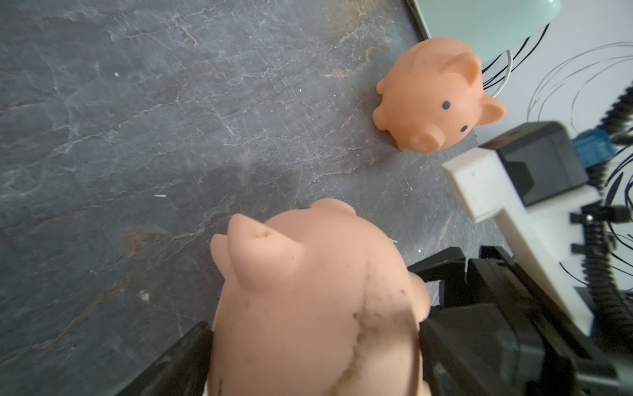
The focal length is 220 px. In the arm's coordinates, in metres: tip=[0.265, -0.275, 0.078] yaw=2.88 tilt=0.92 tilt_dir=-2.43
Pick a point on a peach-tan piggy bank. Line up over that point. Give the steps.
Peach-tan piggy bank: pixel (436, 102)
Where the gripper would land: (314, 325)
Gap right in the picture: about 0.143 m
Gap up in the picture: about 0.163 m
Picture right, in the arm's axes = (cos(yaw), sin(yaw)) = (cos(2.88), sin(2.88)) = (-0.966, 0.259)
Picture up, in the arm's axes = (-sin(yaw), cos(yaw)) = (-0.259, -0.966)
Move = gap right * picture right + gap up * picture up = 0.143 * (-0.966, 0.259) + 0.163 * (-0.259, -0.966) = (-0.180, -0.120) m
Target = tip + move = (0.265, -0.275) + (-0.180, -0.120) = (0.085, -0.395) m
Distance to move = sqrt((-0.180)^2 + (-0.120)^2) = 0.216 m
Already lined up (within 0.02 m)? 0.216 >= 0.02, so no
